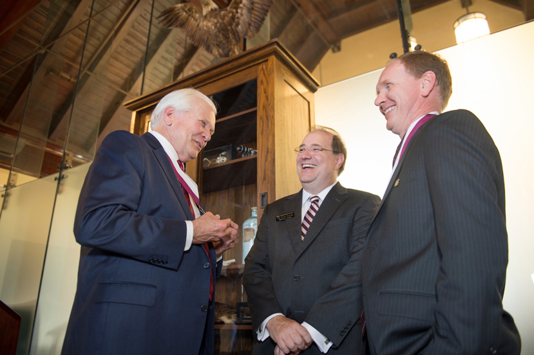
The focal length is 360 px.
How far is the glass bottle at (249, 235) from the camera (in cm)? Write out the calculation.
Opposite edges: (256, 206), (243, 263)
True span ≈ 36.5 cm
Span in the image = √((256 − 243)² + (263 − 206)²) = 58 px
Distance from the camera = focal length × true span / span in the image = 360 × 36.5 / 58 = 226.6 cm
